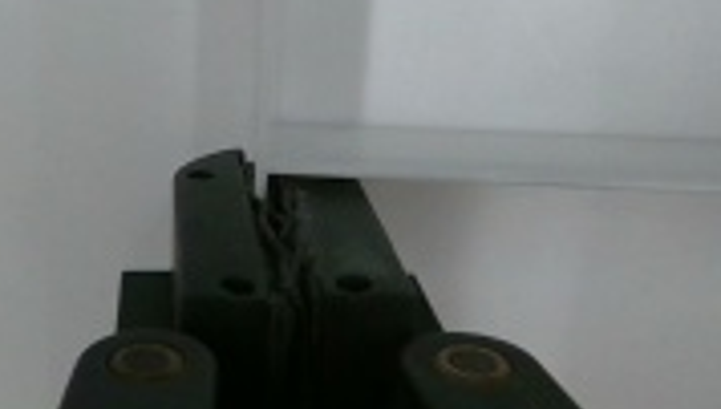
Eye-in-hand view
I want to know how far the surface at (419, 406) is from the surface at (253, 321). Approx. 1.8 centimetres
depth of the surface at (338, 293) Approx. 8.0 centimetres
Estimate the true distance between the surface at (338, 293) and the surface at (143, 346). Approx. 1.8 centimetres
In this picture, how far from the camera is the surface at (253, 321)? Approx. 8.1 centimetres
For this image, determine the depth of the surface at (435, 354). Approx. 7.6 centimetres
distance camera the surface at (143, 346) Approx. 7.4 centimetres
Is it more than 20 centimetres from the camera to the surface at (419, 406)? Nope
